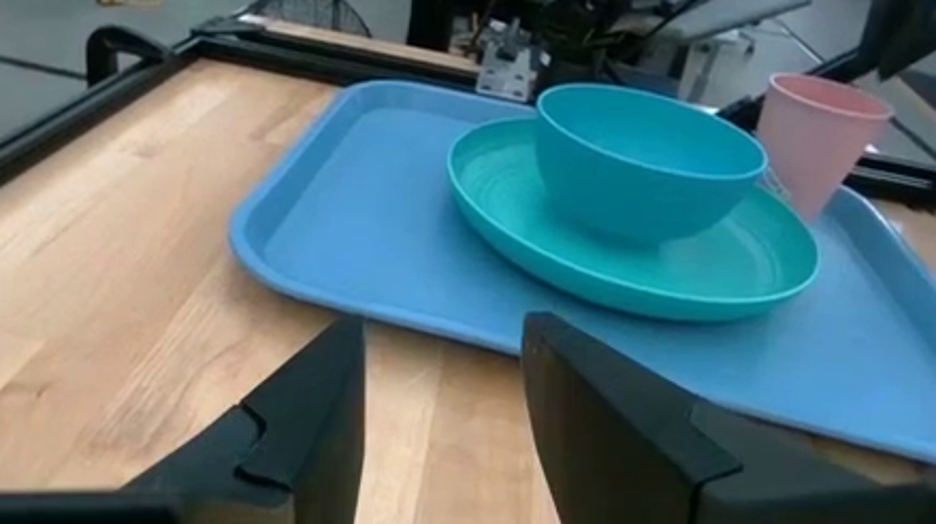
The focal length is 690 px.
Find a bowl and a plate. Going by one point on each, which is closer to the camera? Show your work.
Bowl: pixel (627, 167), depth ≈ 41.0 cm
Plate: pixel (717, 275), depth ≈ 45.7 cm
Depths: 41.0 < 45.7
Closer: bowl
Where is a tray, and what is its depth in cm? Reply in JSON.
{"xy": [868, 365], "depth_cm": 40.5}
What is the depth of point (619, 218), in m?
0.444
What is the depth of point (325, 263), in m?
0.425
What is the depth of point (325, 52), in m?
0.751
